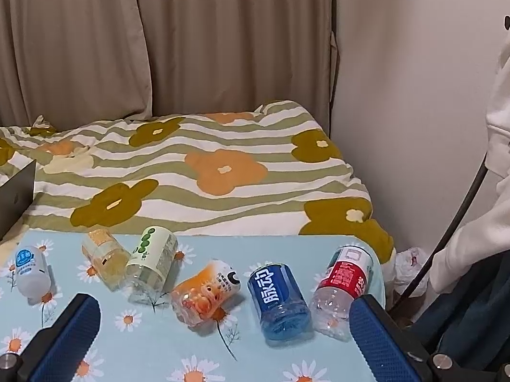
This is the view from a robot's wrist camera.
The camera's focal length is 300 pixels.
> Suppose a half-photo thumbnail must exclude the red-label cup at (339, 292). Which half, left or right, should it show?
left
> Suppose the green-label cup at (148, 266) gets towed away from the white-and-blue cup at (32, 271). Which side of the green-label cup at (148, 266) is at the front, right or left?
right
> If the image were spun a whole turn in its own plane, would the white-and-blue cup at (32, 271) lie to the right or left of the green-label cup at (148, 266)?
left
